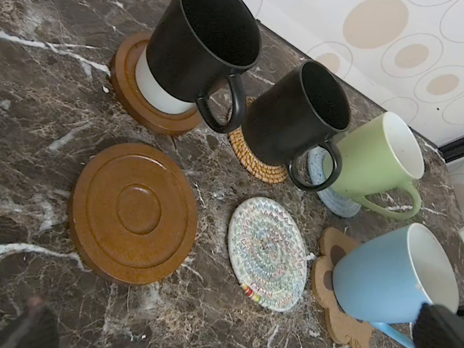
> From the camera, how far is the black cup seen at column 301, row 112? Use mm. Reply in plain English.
In camera coordinates, the black cup seen at column 301, row 112 has a depth of 365 millimetres.
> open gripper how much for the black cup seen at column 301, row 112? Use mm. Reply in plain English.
In reality, the black cup seen at column 301, row 112 is 114 millimetres wide.
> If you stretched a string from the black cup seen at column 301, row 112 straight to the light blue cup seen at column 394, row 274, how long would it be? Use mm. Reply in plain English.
Straight-line distance, the black cup seen at column 301, row 112 to the light blue cup seen at column 394, row 274: 170 millimetres.
